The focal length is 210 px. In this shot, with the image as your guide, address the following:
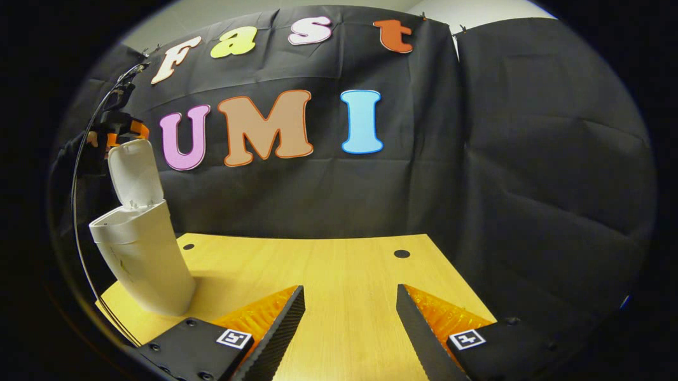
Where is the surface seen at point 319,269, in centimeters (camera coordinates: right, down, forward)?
(-5.6, 24.9, 55.1)

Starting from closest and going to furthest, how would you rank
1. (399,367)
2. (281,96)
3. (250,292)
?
1. (399,367)
2. (250,292)
3. (281,96)

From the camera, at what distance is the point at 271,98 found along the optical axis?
28.64 inches

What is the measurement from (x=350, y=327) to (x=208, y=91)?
3.493 feet

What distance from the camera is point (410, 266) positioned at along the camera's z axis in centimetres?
53.9

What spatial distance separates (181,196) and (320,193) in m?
0.676

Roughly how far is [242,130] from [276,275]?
0.627 metres

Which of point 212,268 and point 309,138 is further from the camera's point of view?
point 309,138

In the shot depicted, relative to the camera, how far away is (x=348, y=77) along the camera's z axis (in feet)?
2.353

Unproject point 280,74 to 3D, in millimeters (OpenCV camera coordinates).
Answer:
(-235, -542, 705)

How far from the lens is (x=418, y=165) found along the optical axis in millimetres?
793

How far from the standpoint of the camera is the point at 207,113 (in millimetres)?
715

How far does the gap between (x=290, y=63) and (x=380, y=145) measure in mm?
543

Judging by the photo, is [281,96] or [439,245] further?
[439,245]

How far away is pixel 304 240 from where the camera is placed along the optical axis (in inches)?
29.57

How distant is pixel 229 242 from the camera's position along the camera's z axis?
2.390ft

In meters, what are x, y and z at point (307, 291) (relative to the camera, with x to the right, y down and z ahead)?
(-0.078, 0.272, 0.445)

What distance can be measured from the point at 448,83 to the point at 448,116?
187 millimetres

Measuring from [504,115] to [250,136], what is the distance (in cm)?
98.0

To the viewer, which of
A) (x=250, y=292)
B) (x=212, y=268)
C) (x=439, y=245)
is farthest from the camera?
(x=439, y=245)

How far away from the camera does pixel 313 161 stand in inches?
30.85

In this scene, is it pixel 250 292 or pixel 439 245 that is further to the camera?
pixel 439 245

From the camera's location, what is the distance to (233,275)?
50.4 cm
